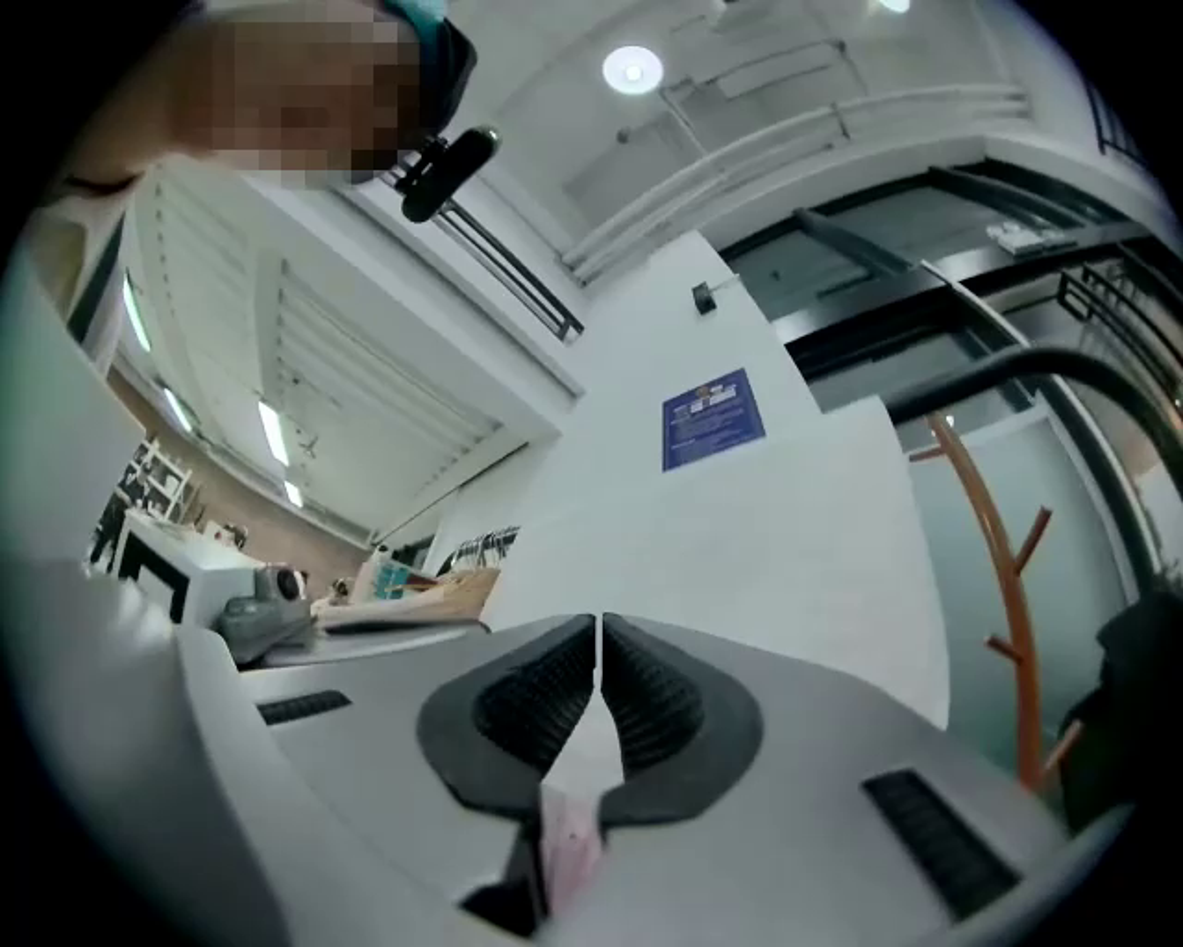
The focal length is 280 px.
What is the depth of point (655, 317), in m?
1.45
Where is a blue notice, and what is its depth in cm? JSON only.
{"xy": [716, 415], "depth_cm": 77.6}
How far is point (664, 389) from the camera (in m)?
1.01
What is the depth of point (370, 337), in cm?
132.4
